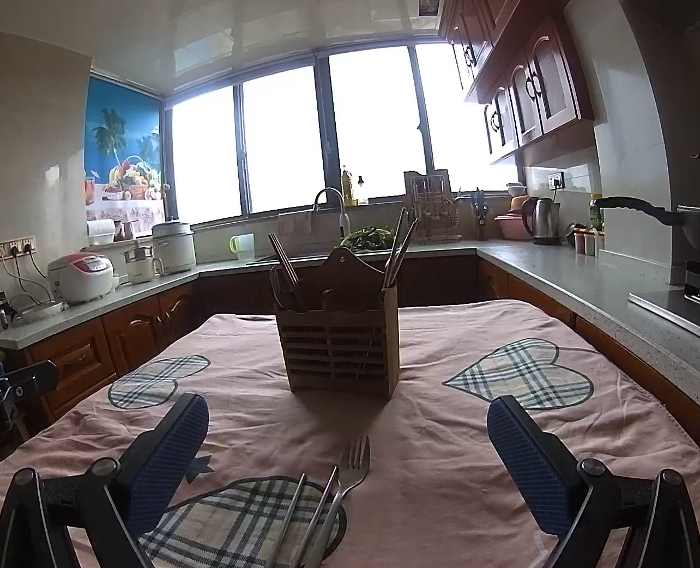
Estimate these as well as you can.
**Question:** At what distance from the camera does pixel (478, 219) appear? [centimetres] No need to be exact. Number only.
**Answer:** 177

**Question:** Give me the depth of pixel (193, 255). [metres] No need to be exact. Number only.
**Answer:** 1.87

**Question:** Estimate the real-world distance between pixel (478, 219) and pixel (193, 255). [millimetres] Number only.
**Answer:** 1674

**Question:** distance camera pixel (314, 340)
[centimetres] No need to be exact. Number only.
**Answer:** 41

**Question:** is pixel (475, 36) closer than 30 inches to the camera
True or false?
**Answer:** false

